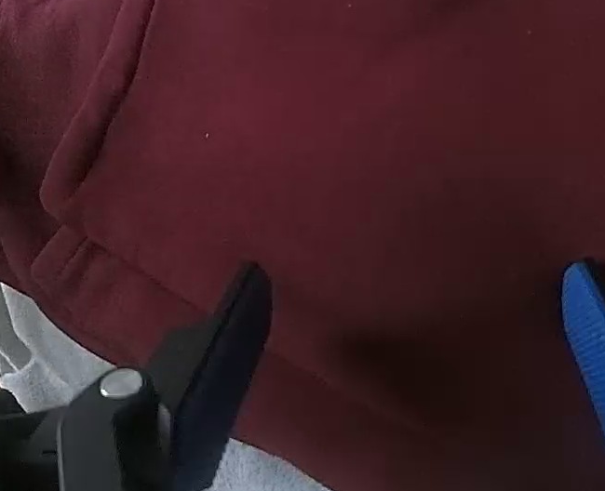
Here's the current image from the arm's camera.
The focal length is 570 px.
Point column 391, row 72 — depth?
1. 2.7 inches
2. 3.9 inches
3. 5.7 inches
3.
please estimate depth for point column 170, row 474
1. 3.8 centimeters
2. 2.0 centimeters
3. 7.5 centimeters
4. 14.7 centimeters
3.
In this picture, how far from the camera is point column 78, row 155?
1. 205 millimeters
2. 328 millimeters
1.
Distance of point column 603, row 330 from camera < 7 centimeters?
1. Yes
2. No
2.
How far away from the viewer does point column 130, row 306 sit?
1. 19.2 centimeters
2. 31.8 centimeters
1.
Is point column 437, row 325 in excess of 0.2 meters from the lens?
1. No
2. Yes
1.
